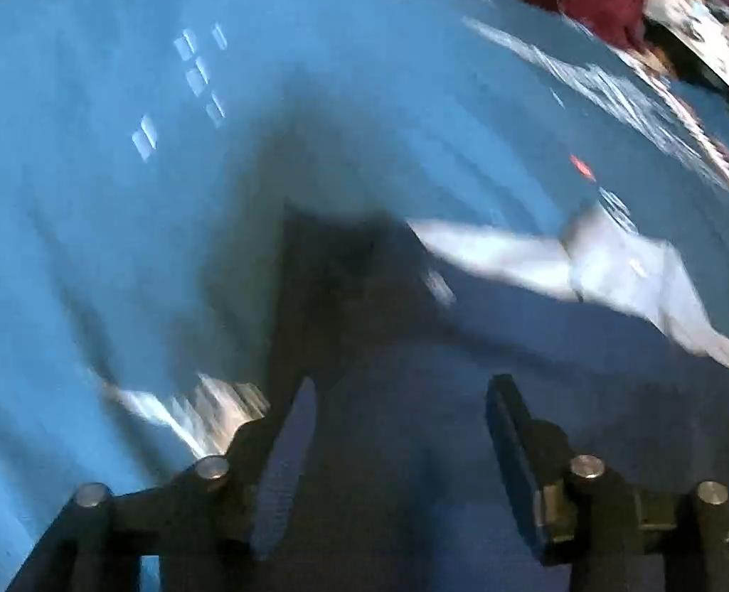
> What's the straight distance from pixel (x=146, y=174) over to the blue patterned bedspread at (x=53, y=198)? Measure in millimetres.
49
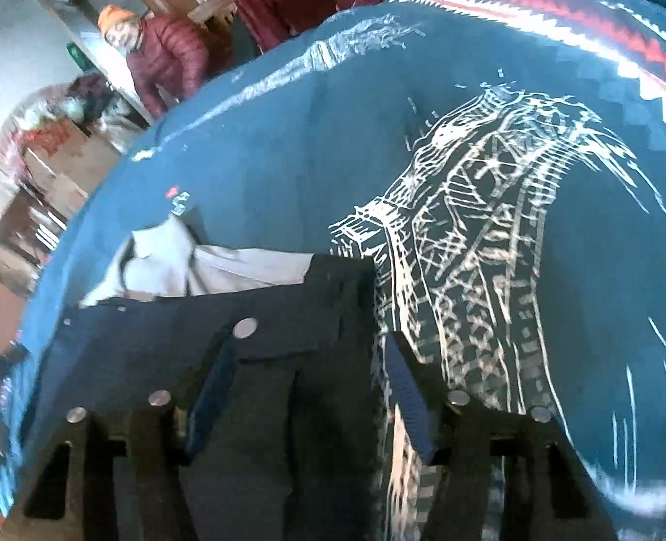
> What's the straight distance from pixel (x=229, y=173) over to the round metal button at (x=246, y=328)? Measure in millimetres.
215
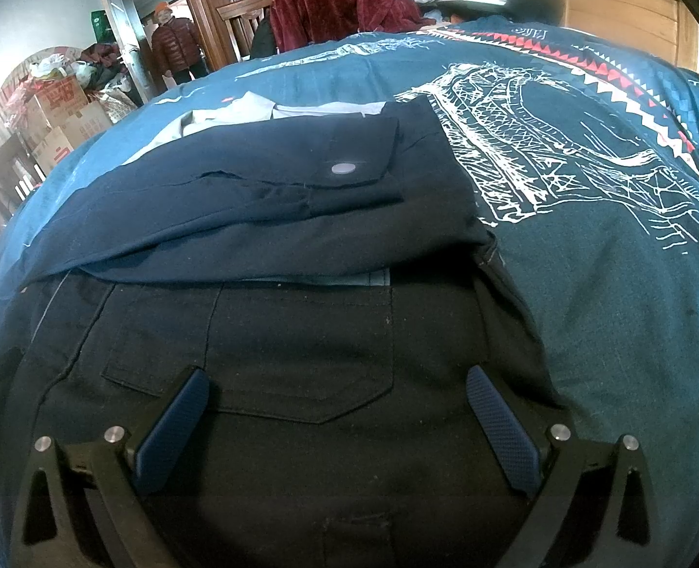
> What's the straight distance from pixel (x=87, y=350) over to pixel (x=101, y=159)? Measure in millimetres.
490
